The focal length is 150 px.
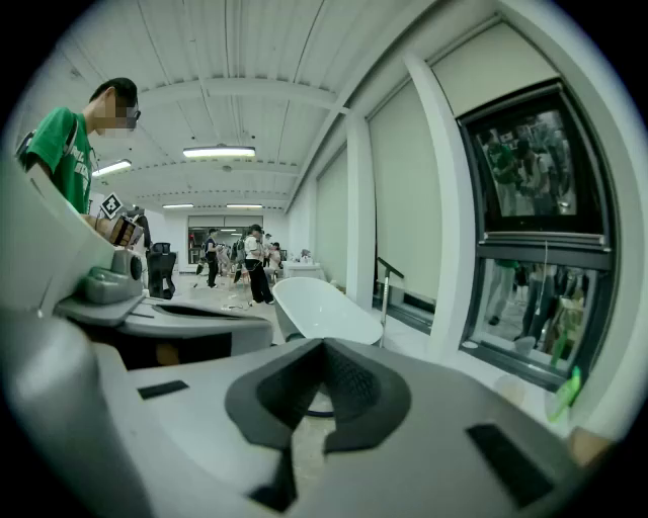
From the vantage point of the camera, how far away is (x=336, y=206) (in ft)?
7.680

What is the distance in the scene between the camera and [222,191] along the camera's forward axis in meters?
4.326

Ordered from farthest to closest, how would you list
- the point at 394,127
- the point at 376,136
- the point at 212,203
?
the point at 212,203 → the point at 376,136 → the point at 394,127

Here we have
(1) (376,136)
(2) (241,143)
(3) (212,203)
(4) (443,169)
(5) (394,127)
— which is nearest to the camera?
(4) (443,169)

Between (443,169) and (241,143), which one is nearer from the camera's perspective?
(443,169)

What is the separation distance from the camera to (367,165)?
147.0 centimetres

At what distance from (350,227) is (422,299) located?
1120mm

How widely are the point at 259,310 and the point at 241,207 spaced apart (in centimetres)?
381.3

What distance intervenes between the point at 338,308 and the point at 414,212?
115.7cm

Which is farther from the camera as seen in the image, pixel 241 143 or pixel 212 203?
pixel 212 203

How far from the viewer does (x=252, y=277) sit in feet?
9.574

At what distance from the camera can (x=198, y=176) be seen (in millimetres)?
3074

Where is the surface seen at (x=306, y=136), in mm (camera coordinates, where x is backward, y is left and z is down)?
(-2182, 310, -2132)

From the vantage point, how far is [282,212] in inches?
191.79

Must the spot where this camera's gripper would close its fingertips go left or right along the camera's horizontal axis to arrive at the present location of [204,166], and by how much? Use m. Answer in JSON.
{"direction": "left", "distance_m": 2.765}

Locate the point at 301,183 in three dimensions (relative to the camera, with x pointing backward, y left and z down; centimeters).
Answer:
(-389.2, 63.3, -210.0)

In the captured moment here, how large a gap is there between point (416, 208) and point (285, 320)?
139.2cm

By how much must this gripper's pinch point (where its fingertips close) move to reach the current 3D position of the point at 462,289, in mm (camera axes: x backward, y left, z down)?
(-495, -695, 96)

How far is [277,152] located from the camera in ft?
8.629

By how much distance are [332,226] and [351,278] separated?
47.37 inches

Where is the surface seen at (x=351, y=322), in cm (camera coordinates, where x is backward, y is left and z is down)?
(-131.2, -24.9, 56.4)

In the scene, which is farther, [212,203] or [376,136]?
[212,203]

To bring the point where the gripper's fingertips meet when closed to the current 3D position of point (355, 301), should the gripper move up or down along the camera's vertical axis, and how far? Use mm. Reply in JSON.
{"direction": "down", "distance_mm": 375}

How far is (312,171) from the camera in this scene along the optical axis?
2971 millimetres

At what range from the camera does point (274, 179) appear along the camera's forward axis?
3868 mm

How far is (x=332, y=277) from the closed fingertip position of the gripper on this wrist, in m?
2.409

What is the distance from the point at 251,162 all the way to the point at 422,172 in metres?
3.425
